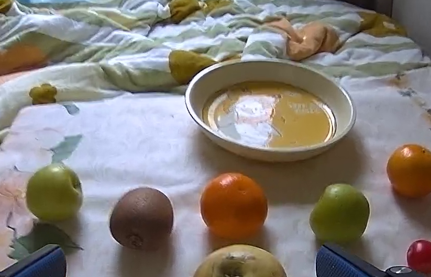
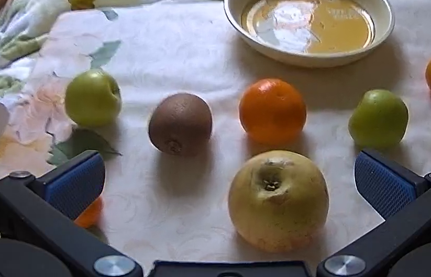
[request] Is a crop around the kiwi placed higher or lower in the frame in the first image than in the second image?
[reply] lower
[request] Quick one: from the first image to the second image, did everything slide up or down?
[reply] up
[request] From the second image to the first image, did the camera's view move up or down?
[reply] up
